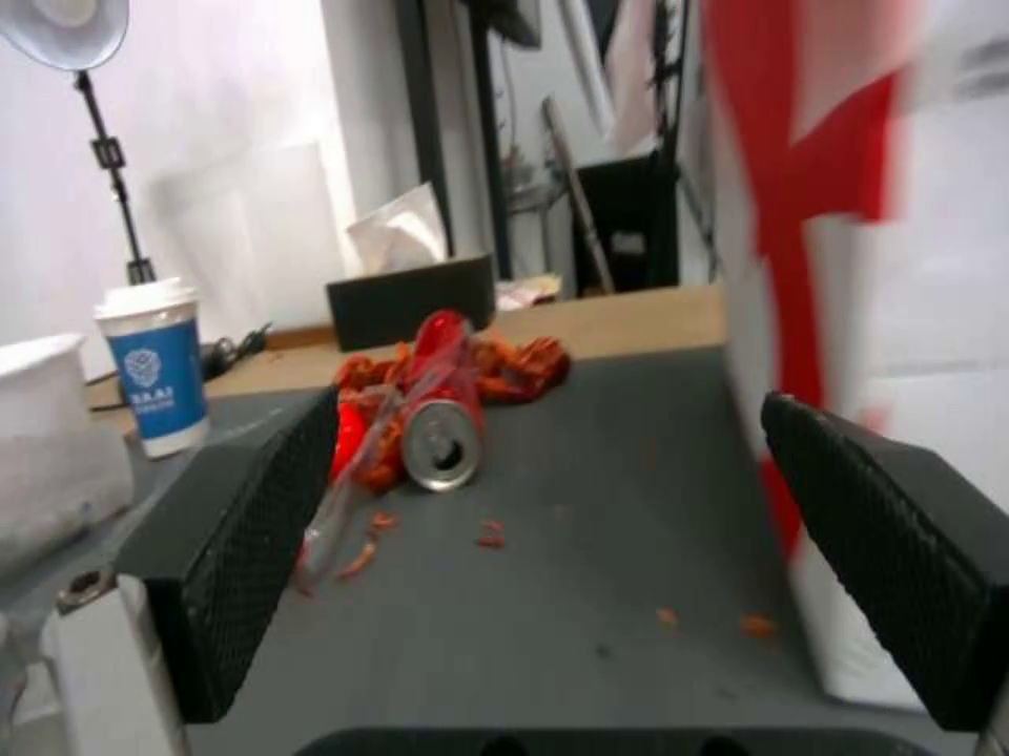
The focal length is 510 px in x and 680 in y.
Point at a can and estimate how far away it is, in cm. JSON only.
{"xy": [443, 444], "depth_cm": 37.9}
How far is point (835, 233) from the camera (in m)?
0.16
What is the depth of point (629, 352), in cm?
55.4
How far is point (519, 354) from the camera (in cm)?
51.8
